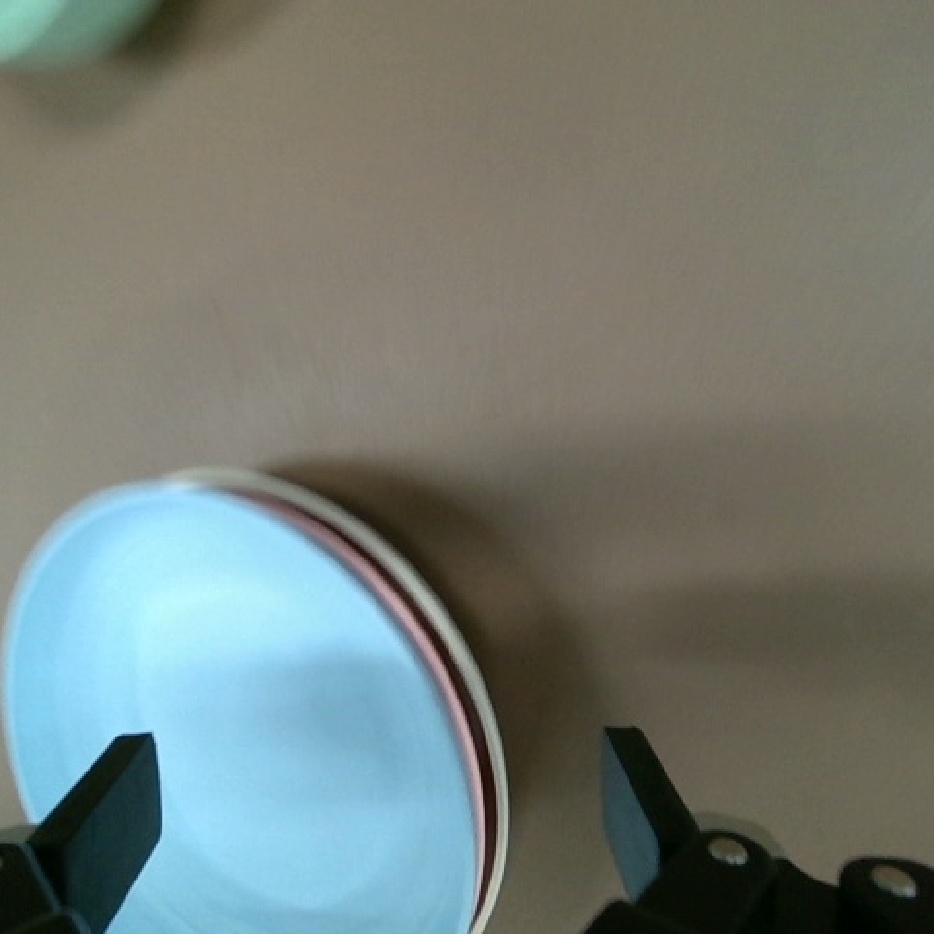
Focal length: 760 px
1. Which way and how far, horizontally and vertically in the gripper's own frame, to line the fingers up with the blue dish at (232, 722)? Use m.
left 0.059m, then down 0.041m
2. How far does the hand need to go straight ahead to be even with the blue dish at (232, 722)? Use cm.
9.9cm
